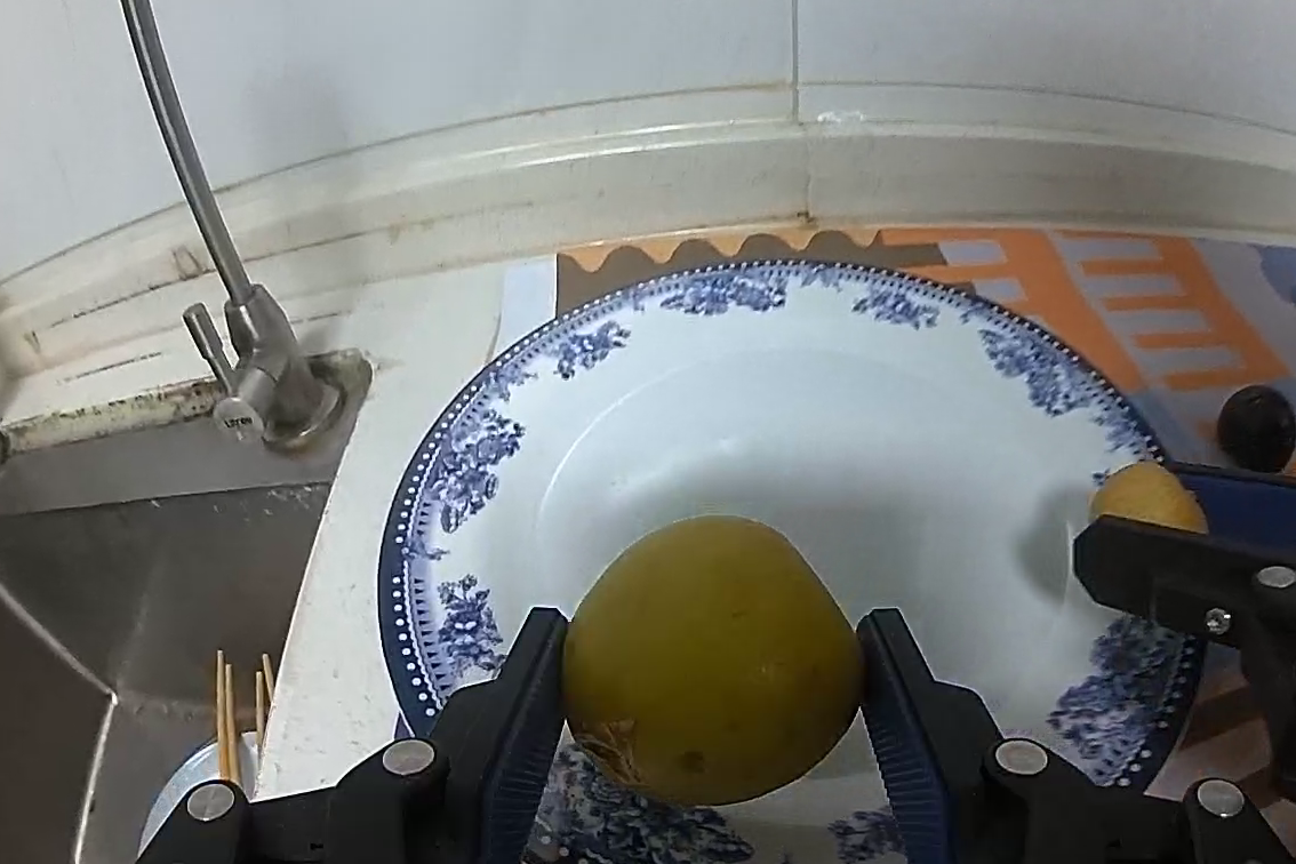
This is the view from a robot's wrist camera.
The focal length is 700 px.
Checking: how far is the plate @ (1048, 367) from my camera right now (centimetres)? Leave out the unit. 21.1
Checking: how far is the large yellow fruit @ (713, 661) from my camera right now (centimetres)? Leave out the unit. 9.4
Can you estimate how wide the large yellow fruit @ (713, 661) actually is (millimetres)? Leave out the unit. 44
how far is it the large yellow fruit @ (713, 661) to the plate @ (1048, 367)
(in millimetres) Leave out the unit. 169
